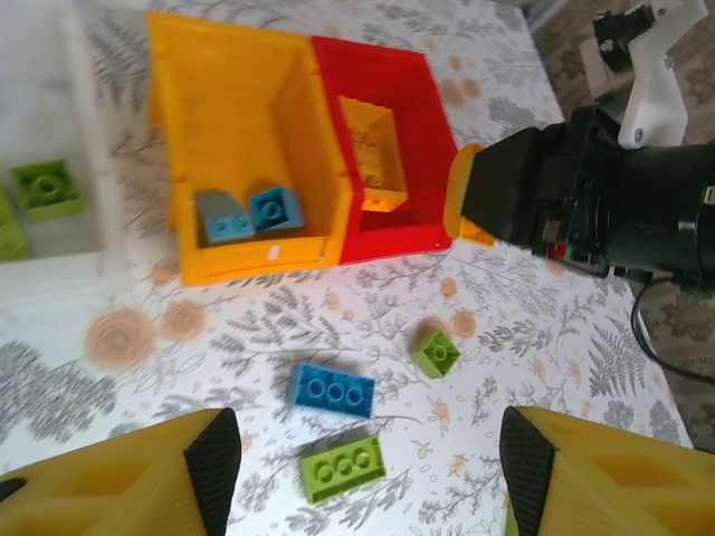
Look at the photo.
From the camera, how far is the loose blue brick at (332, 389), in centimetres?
33.2 centimetres.

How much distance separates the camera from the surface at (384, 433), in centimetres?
35.9 centimetres or so.

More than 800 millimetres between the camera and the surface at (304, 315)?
Nope.

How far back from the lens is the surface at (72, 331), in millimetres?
The camera is 280 millimetres from the surface at (72, 331).

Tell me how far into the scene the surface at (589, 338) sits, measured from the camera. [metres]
Close to 0.515 metres.

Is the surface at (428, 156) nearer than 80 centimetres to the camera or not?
Yep.

